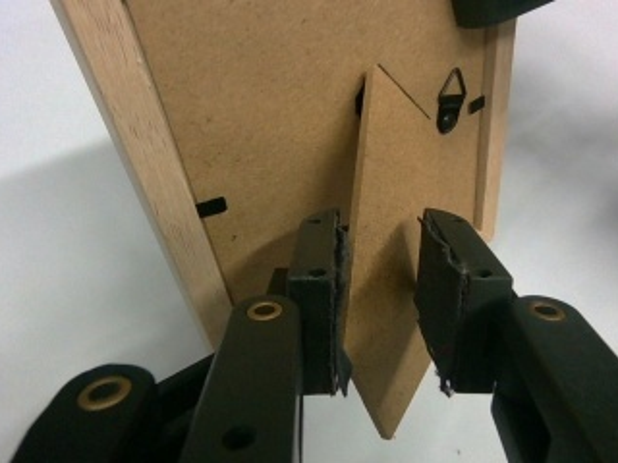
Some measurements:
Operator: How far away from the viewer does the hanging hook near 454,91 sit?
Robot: 13.6 centimeters
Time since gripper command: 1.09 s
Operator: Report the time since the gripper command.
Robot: 1.09 s
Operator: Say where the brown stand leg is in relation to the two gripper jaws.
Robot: between the jaws
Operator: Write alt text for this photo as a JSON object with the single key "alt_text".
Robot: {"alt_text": "Black gripper jaws on either side of the brown stand leg on the back of a wooden picture frame"}
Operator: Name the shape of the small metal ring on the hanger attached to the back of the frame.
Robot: triangular
